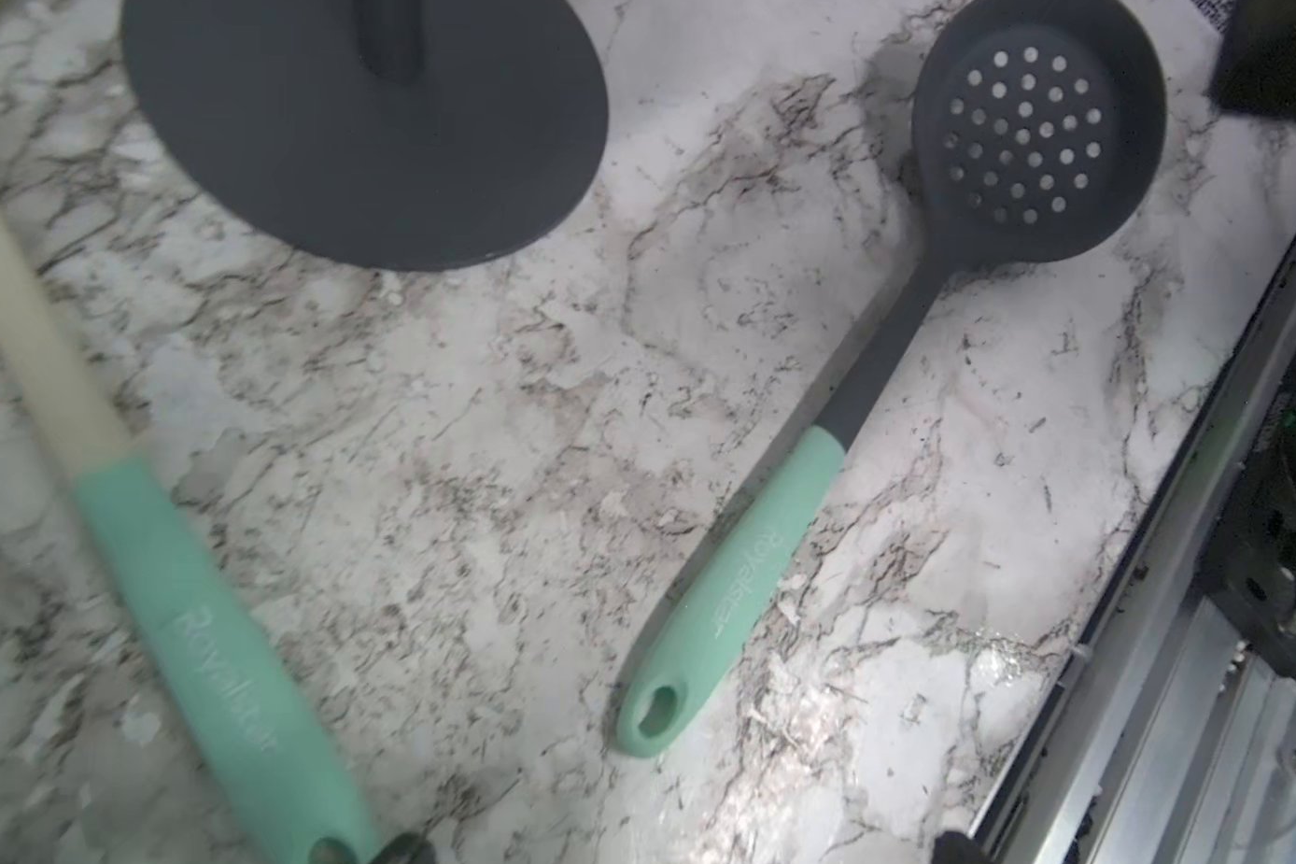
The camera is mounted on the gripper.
Quick question, how long is the mint-green handle at (696, 648)?
A. 2cm B. 4cm C. 11cm D. 6cm

C

Wider than 1cm? I mean the mint-green handle at (696, 648).
A. No B. Yes

B

Can you tell how far the mint-green handle at (696, 648) is from the camera?
A. 78cm B. 17cm C. 168cm D. 36cm

B

